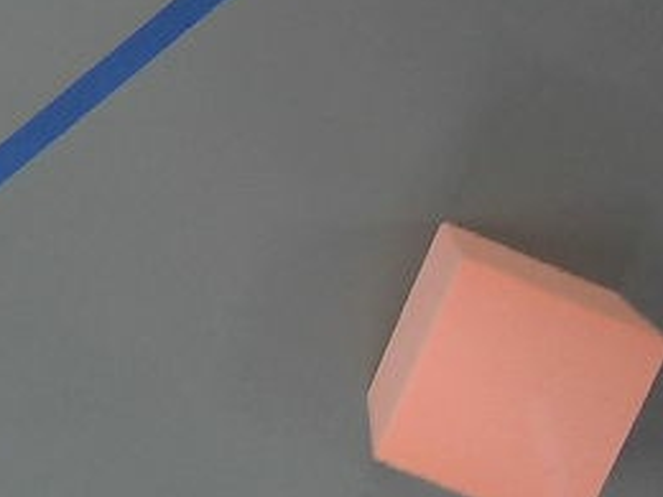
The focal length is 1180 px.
measured depth of the spot at pixel (192,243) = 38.0 cm.
the spot at pixel (161,365) depth from viewpoint = 38.8 cm.
distance camera to the spot at pixel (615,225) = 37.8 cm.
the spot at pixel (325,488) z-depth = 39.6 cm.
distance camera to the spot at pixel (80,108) = 37.1 cm.
